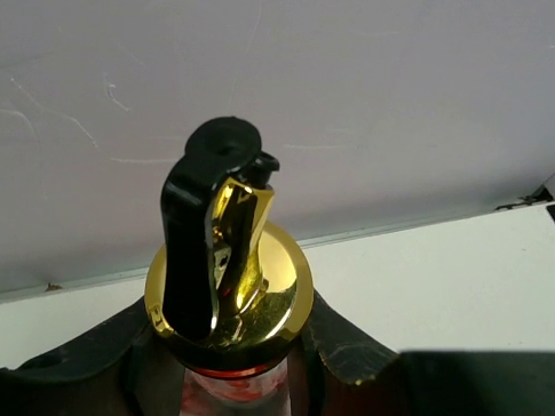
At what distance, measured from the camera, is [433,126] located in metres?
0.407

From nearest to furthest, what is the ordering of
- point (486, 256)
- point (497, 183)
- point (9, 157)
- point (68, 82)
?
1. point (68, 82)
2. point (9, 157)
3. point (486, 256)
4. point (497, 183)

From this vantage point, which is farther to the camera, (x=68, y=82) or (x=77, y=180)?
(x=77, y=180)

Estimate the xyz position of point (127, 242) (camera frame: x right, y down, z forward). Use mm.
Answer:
(-148, 34, 434)

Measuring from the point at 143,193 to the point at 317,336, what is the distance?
314 mm

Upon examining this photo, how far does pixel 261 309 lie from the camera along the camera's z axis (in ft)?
0.329

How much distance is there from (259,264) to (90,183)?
283mm

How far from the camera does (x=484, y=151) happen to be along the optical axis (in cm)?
47.1

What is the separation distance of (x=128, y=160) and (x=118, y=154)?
0.011 metres

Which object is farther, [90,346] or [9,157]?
[9,157]

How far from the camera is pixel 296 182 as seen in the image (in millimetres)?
426

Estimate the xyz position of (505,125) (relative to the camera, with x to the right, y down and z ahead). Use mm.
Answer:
(215, -78, 439)

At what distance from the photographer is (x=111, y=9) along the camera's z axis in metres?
0.235

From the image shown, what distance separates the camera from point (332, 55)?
0.304 m

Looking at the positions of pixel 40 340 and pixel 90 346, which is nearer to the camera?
pixel 90 346

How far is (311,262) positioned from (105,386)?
41.0 cm

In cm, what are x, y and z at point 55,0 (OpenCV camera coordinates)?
(-11.1, -10.4, 22.3)

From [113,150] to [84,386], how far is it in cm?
29.0

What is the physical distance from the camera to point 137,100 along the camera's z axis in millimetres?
290

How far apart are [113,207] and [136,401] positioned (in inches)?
12.81

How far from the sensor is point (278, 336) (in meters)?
0.098

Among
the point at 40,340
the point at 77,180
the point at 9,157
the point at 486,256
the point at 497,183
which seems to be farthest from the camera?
the point at 497,183

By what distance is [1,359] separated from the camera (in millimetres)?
376
